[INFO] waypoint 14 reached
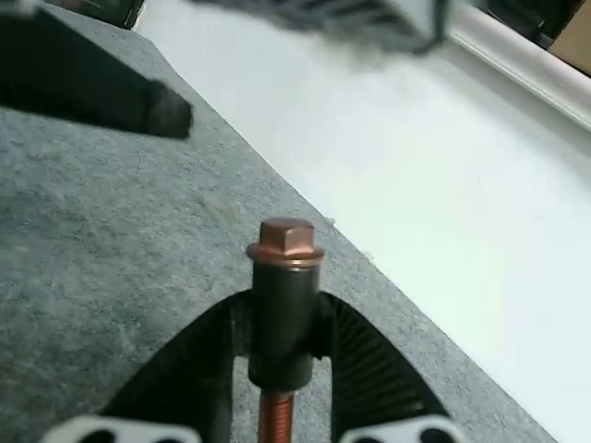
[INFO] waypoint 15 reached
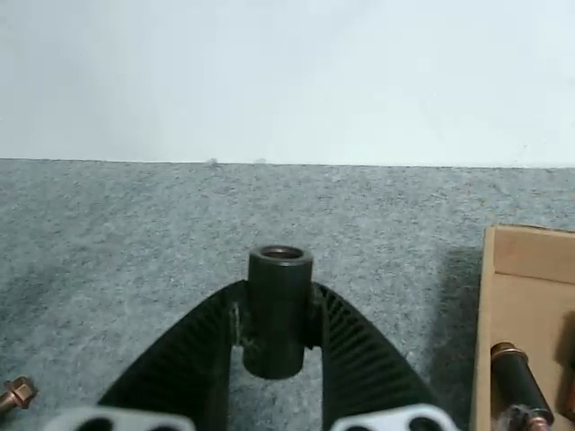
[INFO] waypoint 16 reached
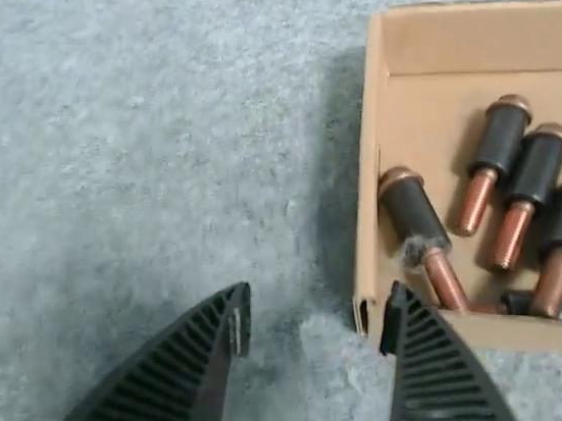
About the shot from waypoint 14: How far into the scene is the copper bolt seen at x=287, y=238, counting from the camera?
109 mm
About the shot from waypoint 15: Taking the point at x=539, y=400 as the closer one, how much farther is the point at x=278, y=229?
176 mm
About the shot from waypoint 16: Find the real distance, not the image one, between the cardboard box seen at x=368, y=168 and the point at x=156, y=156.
126 mm
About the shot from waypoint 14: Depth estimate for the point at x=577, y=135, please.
375 mm
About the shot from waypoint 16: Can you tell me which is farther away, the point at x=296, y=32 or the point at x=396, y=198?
The point at x=296, y=32
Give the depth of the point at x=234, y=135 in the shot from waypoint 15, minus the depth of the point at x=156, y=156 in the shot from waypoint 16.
220 mm
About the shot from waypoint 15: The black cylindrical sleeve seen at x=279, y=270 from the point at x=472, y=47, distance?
339 mm
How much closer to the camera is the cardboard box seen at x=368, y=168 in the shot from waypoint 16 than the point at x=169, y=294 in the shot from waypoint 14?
96 mm
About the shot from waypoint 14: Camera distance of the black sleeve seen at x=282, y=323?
111 mm
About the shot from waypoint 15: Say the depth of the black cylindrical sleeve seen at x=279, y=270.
117 mm
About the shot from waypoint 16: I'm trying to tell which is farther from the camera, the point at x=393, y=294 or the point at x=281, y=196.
The point at x=281, y=196
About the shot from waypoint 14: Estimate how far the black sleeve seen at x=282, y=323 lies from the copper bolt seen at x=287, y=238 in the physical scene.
23 mm
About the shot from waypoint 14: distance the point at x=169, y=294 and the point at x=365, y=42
352 mm
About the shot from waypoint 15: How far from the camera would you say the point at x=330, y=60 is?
399 mm
